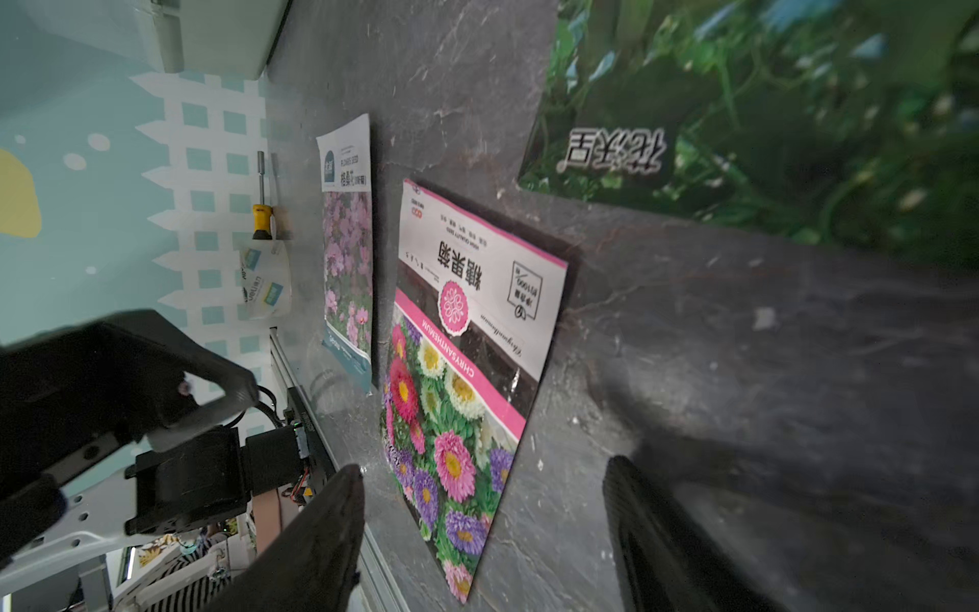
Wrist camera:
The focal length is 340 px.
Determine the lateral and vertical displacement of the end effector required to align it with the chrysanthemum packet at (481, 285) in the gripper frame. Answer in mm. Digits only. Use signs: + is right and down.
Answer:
[-1, -28]
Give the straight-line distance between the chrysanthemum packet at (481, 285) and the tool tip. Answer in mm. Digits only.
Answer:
72
